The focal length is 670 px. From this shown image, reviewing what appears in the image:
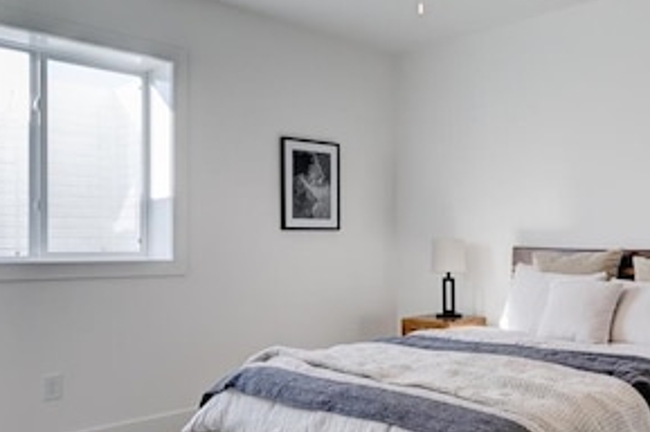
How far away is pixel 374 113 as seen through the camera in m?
5.49

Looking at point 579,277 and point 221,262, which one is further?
point 221,262

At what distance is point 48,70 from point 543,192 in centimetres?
307

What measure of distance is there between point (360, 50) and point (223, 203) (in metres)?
1.74

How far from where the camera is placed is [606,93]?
408cm

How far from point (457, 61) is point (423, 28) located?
40 centimetres

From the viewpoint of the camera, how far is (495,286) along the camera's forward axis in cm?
473

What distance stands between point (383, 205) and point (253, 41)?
5.36 ft

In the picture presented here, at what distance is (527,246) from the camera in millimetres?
4504

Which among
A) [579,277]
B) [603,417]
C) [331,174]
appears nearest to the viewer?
[603,417]

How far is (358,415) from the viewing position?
2.29 metres

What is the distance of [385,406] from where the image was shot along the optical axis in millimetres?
2252

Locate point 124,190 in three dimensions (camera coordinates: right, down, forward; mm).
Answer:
(-1161, -147, 4405)

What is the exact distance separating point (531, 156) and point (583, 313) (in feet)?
5.08

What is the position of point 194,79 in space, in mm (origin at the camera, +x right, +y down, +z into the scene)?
(-773, -849, 4524)

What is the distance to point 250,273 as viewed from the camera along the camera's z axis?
474cm

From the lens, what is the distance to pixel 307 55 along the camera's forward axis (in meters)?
5.08

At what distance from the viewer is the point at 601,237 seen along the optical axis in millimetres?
4054

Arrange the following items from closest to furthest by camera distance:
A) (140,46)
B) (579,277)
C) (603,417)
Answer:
(603,417) < (579,277) < (140,46)

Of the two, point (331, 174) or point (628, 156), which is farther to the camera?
point (331, 174)

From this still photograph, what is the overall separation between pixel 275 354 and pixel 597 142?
2.46 m

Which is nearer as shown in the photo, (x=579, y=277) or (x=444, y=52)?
(x=579, y=277)

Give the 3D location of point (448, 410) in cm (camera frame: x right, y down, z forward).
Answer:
(41, 63, 211)
